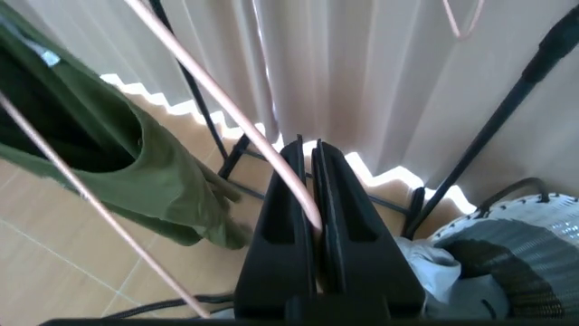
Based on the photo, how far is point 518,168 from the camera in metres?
0.723

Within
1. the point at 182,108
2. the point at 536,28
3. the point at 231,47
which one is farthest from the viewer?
the point at 182,108

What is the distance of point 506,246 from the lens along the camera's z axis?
2.601 feet

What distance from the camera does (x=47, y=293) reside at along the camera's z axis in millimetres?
1078

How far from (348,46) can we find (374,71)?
0.113 metres

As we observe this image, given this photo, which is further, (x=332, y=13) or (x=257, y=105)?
(x=257, y=105)

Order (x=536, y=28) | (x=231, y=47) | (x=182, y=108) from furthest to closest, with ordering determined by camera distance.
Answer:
(x=182, y=108)
(x=231, y=47)
(x=536, y=28)

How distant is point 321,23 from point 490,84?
42.9 centimetres

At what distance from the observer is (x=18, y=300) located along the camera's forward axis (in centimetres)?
107.9

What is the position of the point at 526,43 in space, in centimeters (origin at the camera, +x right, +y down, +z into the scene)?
(47.9, -24.0, 59.6)

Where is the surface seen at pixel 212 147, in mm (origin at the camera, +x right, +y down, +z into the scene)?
(-323, -65, 1265)

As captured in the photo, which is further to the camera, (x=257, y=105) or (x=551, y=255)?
(x=257, y=105)

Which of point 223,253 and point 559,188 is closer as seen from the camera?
point 559,188

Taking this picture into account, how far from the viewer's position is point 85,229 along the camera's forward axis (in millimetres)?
1179

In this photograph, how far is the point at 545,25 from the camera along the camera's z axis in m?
0.556

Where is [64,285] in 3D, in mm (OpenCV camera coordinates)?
(-824, 454, 1085)

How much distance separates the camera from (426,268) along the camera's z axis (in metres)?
0.513

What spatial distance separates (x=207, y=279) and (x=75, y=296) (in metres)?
0.494

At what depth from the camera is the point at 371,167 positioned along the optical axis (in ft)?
3.666

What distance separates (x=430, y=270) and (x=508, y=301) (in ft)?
1.396

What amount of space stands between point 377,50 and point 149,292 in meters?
1.058

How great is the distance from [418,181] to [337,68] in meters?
0.552

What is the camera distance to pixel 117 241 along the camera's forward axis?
114.1 centimetres
